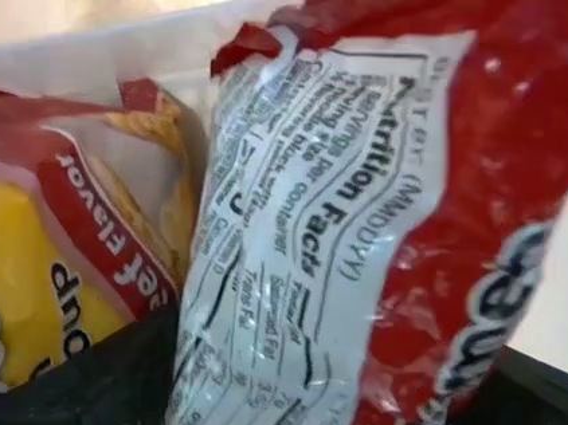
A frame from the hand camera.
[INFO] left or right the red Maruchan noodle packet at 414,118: right
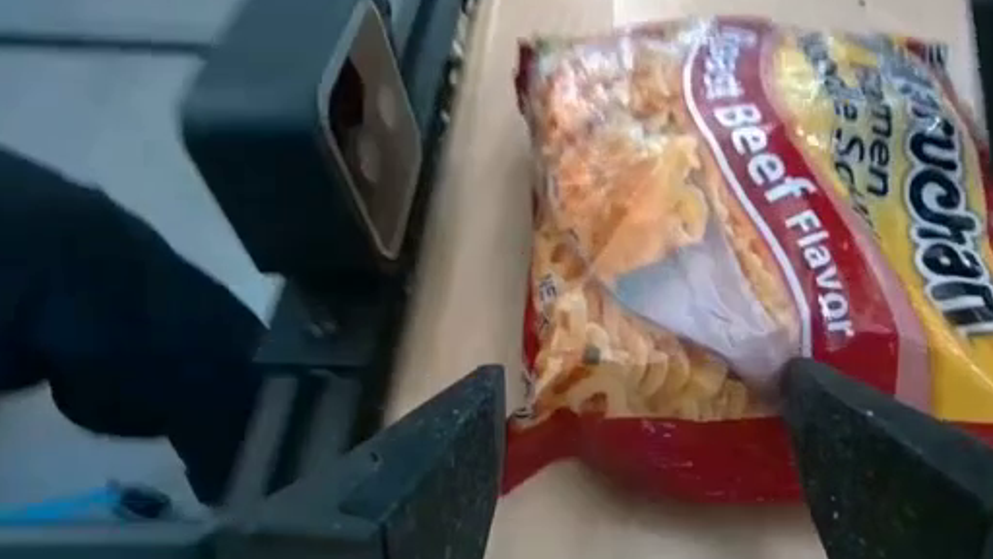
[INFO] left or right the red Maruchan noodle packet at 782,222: right
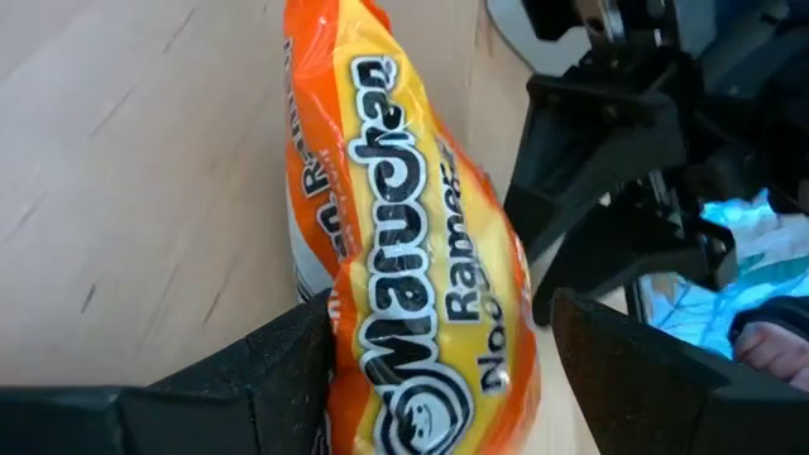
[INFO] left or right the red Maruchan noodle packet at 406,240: left
